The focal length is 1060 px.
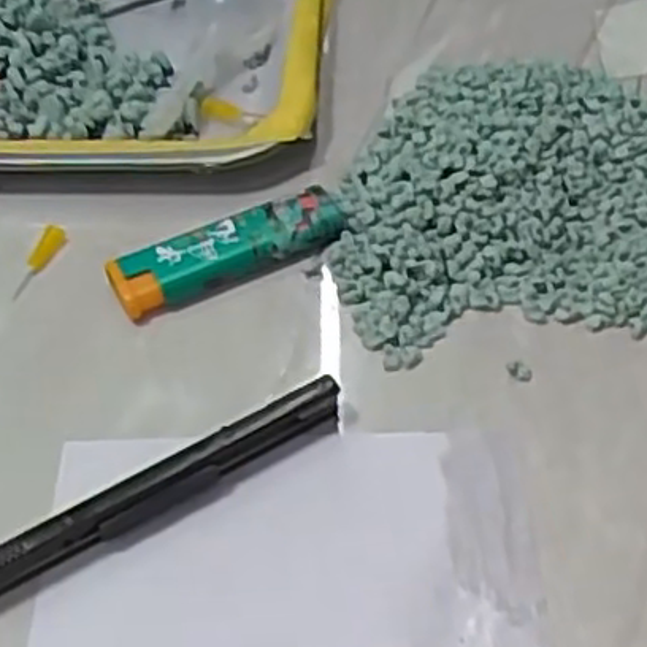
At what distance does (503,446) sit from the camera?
1.008 feet

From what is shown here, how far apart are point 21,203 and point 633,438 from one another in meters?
0.231

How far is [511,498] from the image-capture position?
297 millimetres

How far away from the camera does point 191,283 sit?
0.348 meters

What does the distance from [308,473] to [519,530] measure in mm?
61

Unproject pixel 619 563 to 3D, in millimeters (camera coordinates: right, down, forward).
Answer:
(78, 64, 285)

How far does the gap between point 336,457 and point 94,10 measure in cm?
25.0

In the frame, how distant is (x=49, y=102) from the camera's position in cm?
41.1

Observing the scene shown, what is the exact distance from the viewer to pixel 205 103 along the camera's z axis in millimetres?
406

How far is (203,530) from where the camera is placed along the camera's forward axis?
29.6cm

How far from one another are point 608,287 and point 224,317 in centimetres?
12.4

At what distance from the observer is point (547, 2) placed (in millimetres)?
468

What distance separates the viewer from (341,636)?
27.6 centimetres

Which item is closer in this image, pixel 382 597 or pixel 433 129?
pixel 382 597

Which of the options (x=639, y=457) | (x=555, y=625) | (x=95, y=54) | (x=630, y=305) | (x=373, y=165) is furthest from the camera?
(x=95, y=54)

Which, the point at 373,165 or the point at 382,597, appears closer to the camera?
the point at 382,597

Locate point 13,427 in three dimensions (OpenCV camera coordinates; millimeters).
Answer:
(-94, 32, 320)

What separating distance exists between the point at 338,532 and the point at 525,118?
0.168m

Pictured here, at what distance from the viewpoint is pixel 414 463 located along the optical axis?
0.307 metres

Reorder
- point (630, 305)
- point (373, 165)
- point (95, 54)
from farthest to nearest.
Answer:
point (95, 54)
point (373, 165)
point (630, 305)

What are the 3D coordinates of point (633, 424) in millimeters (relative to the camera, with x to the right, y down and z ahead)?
(90, 29, 311)

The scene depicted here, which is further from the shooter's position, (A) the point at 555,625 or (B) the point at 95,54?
(B) the point at 95,54

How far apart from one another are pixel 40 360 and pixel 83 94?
5.06 inches
